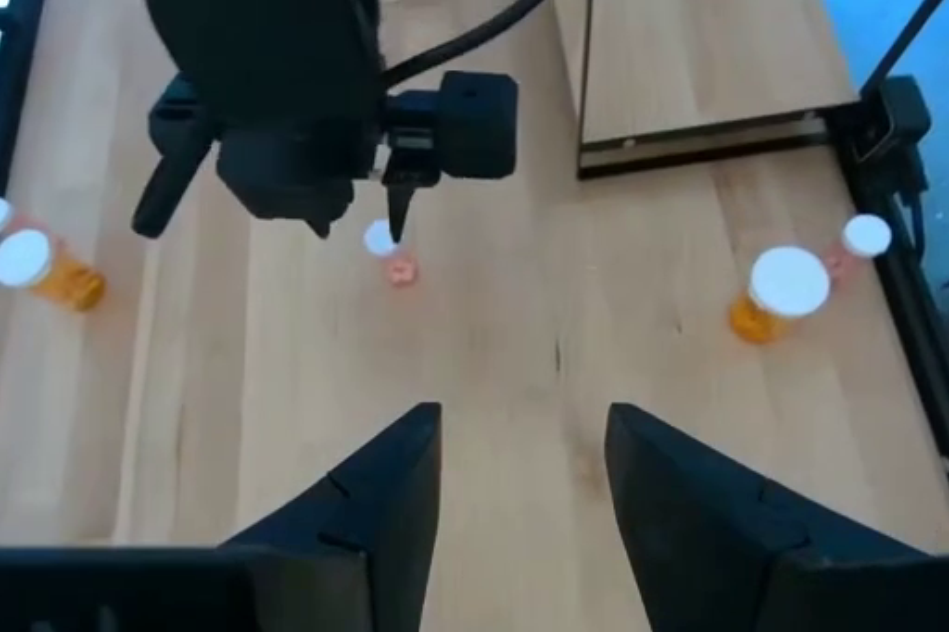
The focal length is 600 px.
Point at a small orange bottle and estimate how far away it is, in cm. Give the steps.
Location: (32, 265)
Edges: (40, 296), (57, 249)
Size in pixels = √((57 − 40)² + (296 − 249)²) = 50 px
Physical size ≈ 3.9 cm
Distance = focal length × physical size ÷ size in pixels = 600 × 3.9 ÷ 50 = 46.8 cm
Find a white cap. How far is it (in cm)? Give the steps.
Location: (790, 277)
Edges: (751, 282), (829, 282)
Size in pixels = 829 − 751 = 78 px
Physical size ≈ 4.5 cm
Distance = focal length × physical size ÷ size in pixels = 600 × 4.5 ÷ 78 = 34.6 cm
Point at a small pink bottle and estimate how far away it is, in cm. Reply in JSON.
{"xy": [864, 240], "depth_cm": 37.1}
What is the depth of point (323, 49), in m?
0.19
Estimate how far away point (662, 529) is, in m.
0.08
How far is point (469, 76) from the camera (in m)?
0.30
